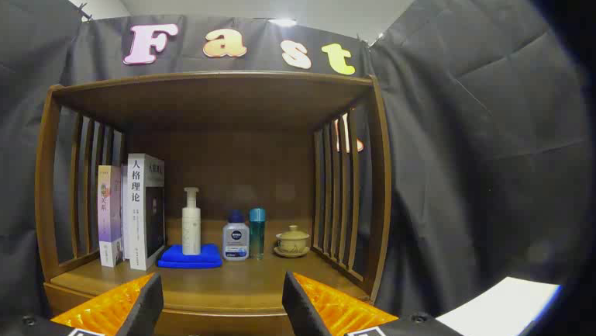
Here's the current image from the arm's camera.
For this image, determine the depth of the spot at pixel (304, 262).
=> 21.1 inches
Give the pixel coordinates of a small white-and-blue bottle.
=> (235, 236)
Depth reading at the slatted wooden hutch at (212, 96)?
=> 16.1 inches
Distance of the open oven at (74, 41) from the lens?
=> No open oven visible
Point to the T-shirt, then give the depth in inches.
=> T-shirt not found
